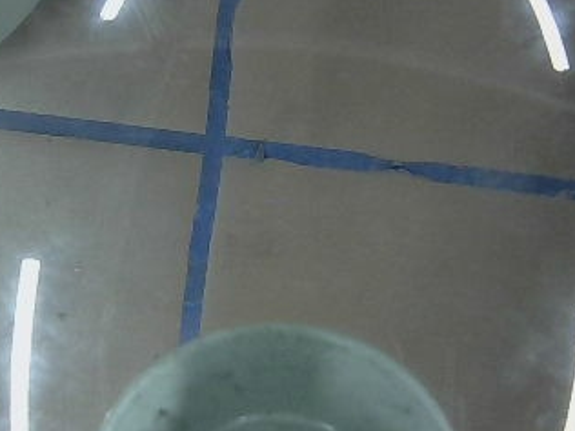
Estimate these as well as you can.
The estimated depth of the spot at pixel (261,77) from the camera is 42 cm.
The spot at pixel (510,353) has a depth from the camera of 45 cm.
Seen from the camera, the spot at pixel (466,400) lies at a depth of 46 cm.
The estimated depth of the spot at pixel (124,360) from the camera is 44 cm.
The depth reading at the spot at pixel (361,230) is 44 cm.
